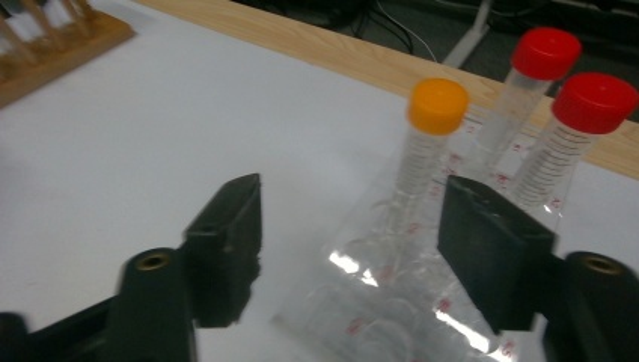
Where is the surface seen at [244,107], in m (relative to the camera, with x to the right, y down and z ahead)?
(-0.068, -0.067, 0.302)

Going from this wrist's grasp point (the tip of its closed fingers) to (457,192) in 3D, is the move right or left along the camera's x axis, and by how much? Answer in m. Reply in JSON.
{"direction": "right", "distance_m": 0.029}

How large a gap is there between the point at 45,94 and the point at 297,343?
0.350m

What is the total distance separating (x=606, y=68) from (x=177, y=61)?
162.1cm

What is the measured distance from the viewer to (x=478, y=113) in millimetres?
315

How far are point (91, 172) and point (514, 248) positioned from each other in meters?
0.298

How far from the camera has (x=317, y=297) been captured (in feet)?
0.640

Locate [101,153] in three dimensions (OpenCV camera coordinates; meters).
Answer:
(-0.184, -0.023, 0.276)

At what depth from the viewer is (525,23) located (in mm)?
1501

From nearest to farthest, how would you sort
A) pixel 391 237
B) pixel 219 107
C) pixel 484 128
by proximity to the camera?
pixel 391 237 < pixel 484 128 < pixel 219 107

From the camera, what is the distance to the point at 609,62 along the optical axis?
1.306 meters

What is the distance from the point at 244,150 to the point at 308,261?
11.2 centimetres

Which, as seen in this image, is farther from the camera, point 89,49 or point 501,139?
point 89,49

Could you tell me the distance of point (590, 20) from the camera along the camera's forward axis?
1490 mm

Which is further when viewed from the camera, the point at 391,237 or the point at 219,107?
the point at 219,107

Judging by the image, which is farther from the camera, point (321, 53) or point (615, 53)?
point (615, 53)

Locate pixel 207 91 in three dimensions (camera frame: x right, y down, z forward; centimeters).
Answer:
(-10.9, -8.7, 31.9)

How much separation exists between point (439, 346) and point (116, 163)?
268 millimetres

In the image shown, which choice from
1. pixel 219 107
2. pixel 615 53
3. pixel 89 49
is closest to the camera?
pixel 219 107

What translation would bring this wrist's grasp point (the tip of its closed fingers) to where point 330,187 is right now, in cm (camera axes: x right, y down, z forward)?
(0.0, -0.1, 13.1)

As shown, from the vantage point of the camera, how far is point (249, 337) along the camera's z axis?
0.184 meters

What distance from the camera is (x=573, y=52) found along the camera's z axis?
124mm

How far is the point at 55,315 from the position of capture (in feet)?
0.640

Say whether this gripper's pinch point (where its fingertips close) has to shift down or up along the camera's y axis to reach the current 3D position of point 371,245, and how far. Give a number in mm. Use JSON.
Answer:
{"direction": "down", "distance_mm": 21}

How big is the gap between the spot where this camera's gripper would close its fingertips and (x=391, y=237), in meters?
0.042

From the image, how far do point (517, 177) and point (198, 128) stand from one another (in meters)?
0.245

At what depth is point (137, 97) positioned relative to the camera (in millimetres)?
318
